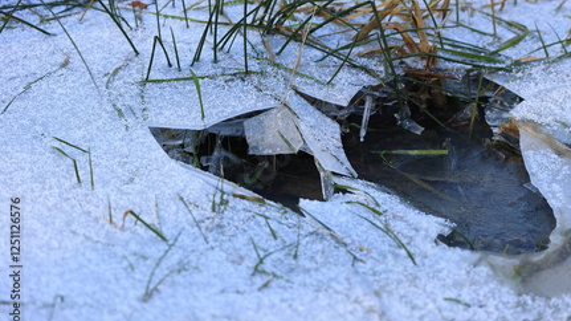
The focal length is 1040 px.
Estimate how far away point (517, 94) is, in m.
1.418
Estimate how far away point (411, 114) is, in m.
1.452
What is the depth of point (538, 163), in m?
1.288
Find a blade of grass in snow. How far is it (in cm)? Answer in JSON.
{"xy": [105, 8], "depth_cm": 132.0}
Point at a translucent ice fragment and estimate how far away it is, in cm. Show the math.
Pixel: (273, 133)
Edges: (245, 133), (300, 134)
Size in pixels = sqrt((300 - 245)^2 + (134 - 133)^2) = 55 px
Actual size: about 6.7 cm
Distance from the camera = focal length * actual size / size in pixels = 1040 * 6.7 / 55 = 126.7 cm
